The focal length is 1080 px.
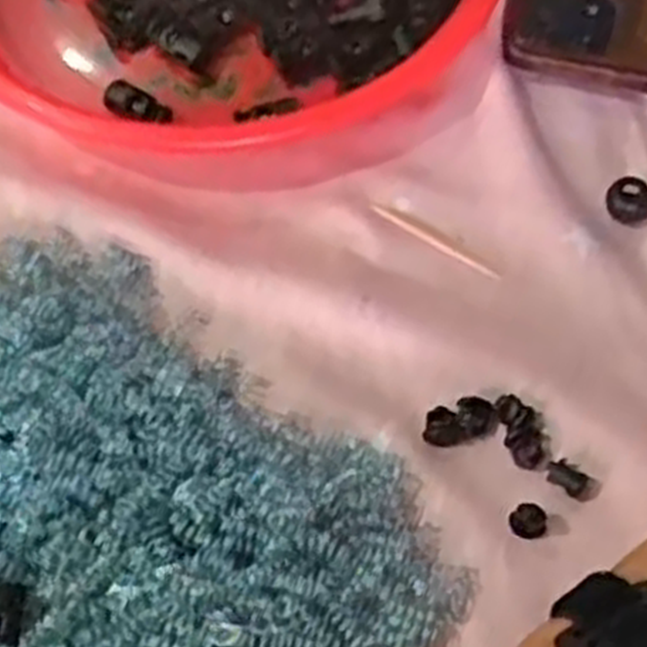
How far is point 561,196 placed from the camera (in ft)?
1.436

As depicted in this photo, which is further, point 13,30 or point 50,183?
point 13,30

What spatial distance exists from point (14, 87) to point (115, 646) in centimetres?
22.7

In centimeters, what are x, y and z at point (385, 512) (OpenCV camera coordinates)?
(2.1, 6.6, 37.2)

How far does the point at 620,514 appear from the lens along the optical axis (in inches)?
14.67

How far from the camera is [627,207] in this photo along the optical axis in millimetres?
432

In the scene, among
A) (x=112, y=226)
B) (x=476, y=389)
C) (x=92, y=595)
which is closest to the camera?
(x=92, y=595)

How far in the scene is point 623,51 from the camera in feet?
1.504

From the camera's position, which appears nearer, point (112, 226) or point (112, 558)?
point (112, 558)

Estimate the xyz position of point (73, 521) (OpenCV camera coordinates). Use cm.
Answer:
(-8.2, 6.5, 35.5)

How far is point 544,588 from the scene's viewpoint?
36.1 cm

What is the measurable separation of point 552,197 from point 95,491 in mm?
211

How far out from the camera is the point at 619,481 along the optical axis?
377 millimetres

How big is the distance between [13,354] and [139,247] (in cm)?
6.7

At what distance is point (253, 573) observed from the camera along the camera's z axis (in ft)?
1.142

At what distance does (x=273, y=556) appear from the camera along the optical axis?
35.2cm

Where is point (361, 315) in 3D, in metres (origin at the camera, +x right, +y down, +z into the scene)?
(0.014, -0.002, 0.407)

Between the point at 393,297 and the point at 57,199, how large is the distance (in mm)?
139

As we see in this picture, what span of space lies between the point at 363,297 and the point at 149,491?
0.110m

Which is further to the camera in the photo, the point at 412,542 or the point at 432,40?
the point at 432,40

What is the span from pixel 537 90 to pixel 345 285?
12.6 cm

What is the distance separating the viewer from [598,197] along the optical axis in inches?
17.20

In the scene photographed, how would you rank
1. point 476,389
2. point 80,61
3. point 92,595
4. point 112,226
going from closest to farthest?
point 92,595 < point 476,389 < point 112,226 < point 80,61
